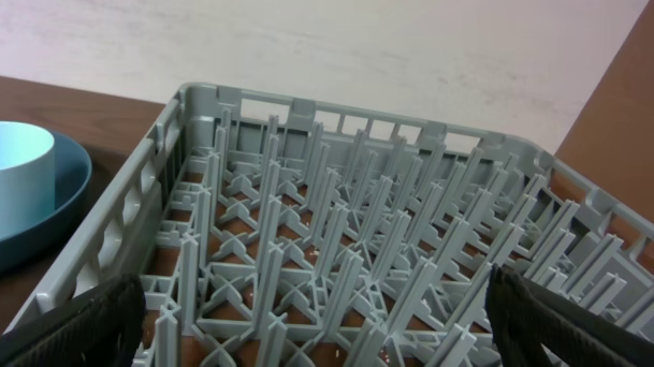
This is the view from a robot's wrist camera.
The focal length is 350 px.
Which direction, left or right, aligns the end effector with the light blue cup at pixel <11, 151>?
Going by the photo, left.
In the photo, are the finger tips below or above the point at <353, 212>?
The finger tips appear below the point at <353, 212> in the photo.
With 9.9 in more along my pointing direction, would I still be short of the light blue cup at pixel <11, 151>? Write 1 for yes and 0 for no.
0
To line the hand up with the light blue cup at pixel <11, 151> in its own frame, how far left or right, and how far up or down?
It's 9.7 in left and 1.3 in down.
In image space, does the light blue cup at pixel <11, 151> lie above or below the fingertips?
In the picture, the light blue cup at pixel <11, 151> is above the fingertips.
